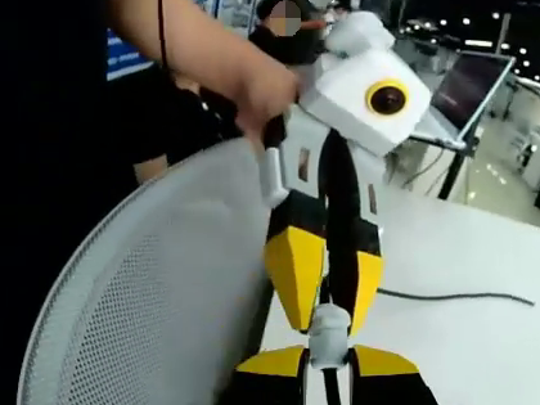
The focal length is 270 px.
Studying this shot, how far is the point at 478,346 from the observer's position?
0.254 metres

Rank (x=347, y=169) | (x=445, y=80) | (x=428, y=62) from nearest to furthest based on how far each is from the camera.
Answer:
(x=347, y=169), (x=445, y=80), (x=428, y=62)

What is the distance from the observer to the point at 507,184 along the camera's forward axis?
2.569 m

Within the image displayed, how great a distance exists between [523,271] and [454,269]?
0.210m

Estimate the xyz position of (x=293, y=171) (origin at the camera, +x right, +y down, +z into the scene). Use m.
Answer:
(0.012, -0.016, 0.143)

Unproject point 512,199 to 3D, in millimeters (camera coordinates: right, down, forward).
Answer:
(2809, -73, 2262)

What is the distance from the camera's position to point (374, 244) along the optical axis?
14.9 cm

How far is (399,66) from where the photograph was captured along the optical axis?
0.123 meters

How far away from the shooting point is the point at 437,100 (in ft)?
2.146

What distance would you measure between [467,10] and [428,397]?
5.727 metres

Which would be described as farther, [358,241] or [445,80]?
[445,80]

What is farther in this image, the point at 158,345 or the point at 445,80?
the point at 445,80

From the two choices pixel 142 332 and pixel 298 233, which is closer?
pixel 298 233

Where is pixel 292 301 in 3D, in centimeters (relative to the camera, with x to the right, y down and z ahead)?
(0.9, 4.5, 11.9)

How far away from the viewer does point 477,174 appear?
104.45 inches

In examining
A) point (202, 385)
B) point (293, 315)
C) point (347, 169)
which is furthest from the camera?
point (202, 385)

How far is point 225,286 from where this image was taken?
30.5 cm

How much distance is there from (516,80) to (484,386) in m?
6.082

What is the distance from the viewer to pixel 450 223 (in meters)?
0.490

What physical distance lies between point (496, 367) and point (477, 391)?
0.058 metres

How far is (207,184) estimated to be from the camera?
306 millimetres

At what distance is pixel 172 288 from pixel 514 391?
45.1 centimetres

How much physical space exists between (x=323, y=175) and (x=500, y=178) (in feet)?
12.994
